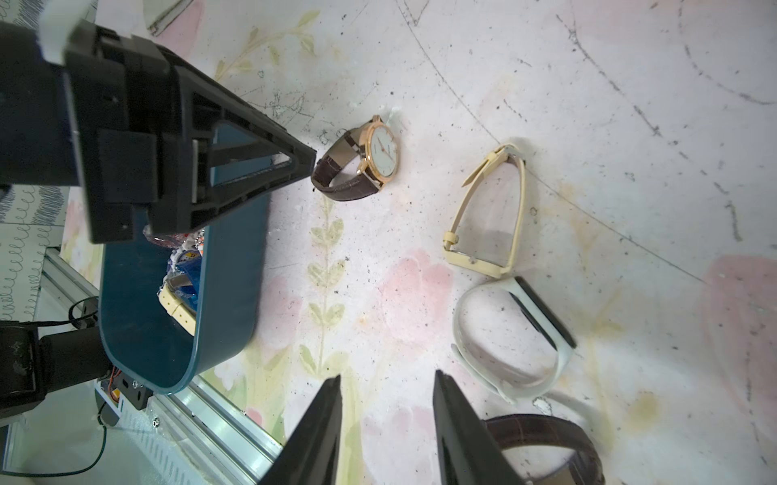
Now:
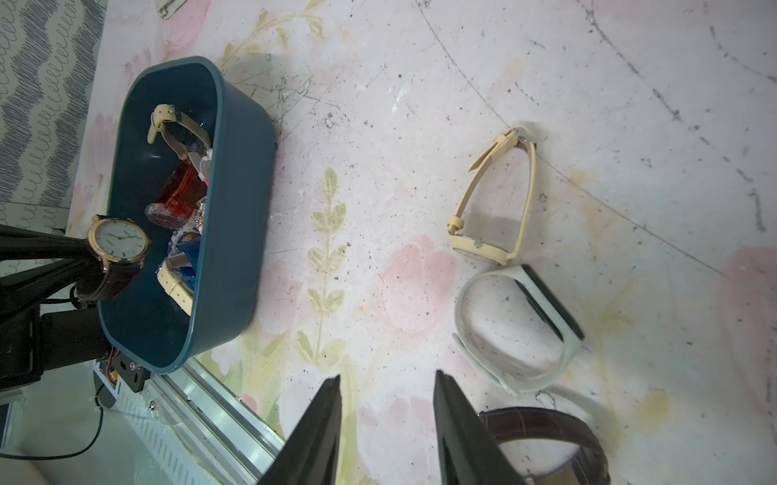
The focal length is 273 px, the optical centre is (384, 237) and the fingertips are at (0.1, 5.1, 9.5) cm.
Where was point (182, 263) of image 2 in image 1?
[183, 283]
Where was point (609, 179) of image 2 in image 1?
[595, 192]
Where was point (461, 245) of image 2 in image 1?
[457, 261]
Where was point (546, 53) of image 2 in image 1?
[533, 71]
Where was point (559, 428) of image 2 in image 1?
[556, 434]
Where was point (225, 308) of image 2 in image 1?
[227, 326]
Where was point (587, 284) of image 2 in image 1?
[578, 294]
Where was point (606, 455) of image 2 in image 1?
[600, 458]
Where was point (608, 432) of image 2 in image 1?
[602, 434]
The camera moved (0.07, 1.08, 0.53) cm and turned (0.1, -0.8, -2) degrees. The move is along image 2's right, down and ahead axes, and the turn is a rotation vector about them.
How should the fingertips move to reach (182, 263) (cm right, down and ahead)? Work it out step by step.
In image 1: (183, 283)
Lens distortion: small, but non-square pixels can throw off triangulation
Depth by eye ≈ 24.7 cm
Right of the camera = (x − centre x) × depth ÷ focal length = (182 − 384) × 24.7 ÷ 273 = -18.3 cm
Down from the camera = (y − centre y) × depth ÷ focal length = (263 − 237) × 24.7 ÷ 273 = 2.4 cm
From the fingertips = (right, down, depth) − fingertips = (-18.3, 2.4, 24.7) − (0.1, 5.1, 9.5) = (-18.4, -2.7, 15.2) cm
Between the fingers? no
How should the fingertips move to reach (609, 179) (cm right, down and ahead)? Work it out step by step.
In image 1: (595, 192)
Lens distortion: small
With the camera's turn undone = (595, 192) rotated by (-0.1, 0.8, 2) degrees = (603, 200)
Parallax in y = 200 − 179 = 21 px
Pixels from centre = 200 − 237 = -37 px
Depth = (focal length × move down − pixels from centre × move ahead) ÷ parallax = (273 × 1.08 − (-37) × 0.53) ÷ 21 = (294.84 − (-19.61)) ÷ 21 = 314.45 ÷ 21 = 15.0 cm
Right of the camera ≈ 12.4 cm
Down from the camera ≈ -3.0 cm
From the fingertips = (right, down, depth) − fingertips = (12.4, -3.0, 15.0) − (0.1, 5.1, 9.5) = (12.3, -8.1, 5.5) cm
Between the fingers? no
